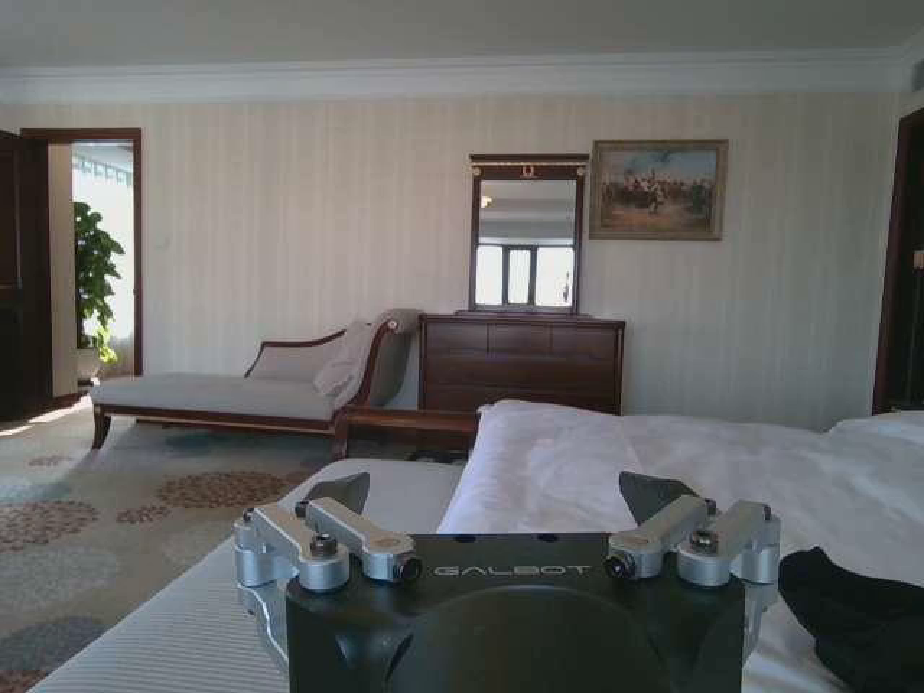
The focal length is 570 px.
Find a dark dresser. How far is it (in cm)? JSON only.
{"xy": [480, 357], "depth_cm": 322.7}
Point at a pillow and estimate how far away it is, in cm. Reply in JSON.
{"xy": [338, 371], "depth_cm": 327.6}
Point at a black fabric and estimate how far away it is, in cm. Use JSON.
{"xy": [864, 621], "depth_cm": 42.9}
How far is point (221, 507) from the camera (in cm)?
249.2
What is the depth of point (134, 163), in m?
3.93
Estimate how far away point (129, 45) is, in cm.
350.1
